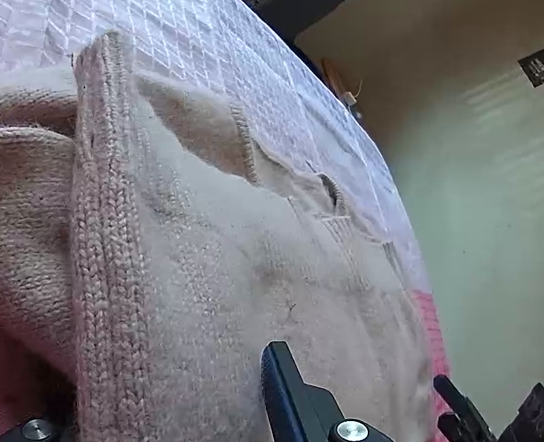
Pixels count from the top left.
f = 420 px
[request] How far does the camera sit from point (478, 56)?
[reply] 1.765 m.
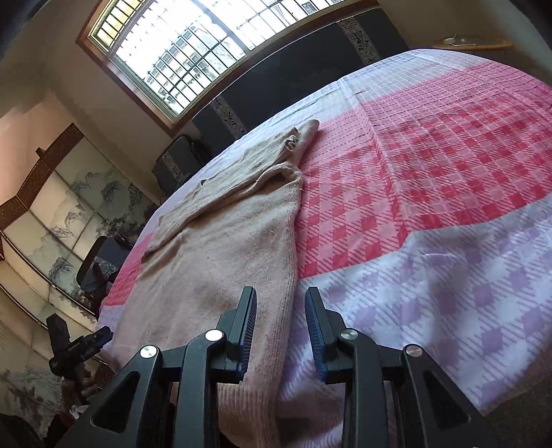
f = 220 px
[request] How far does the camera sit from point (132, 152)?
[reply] 1.888 m.
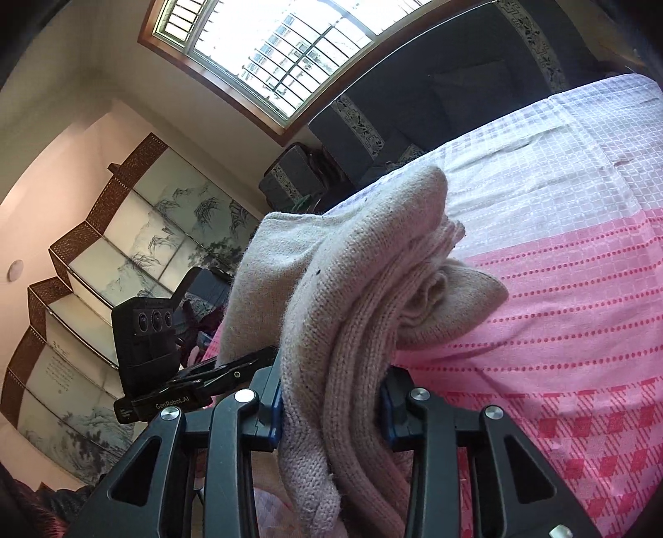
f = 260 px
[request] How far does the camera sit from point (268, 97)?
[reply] 1.523 m.
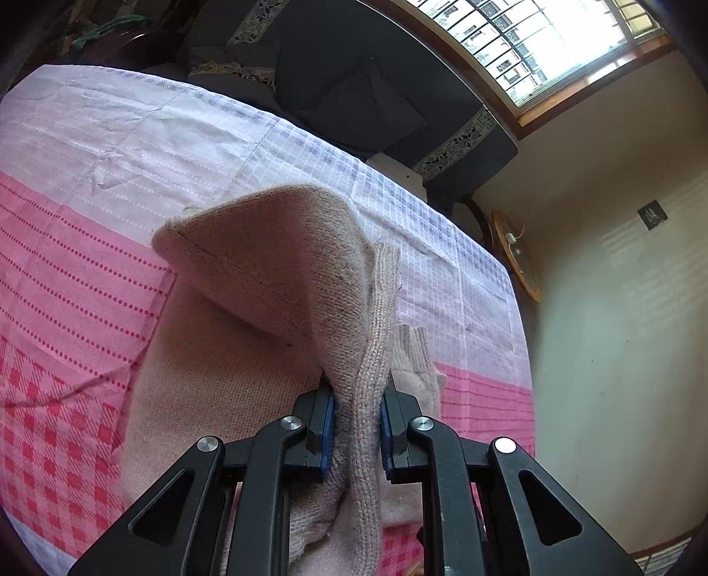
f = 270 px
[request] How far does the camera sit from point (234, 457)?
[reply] 0.064 m.
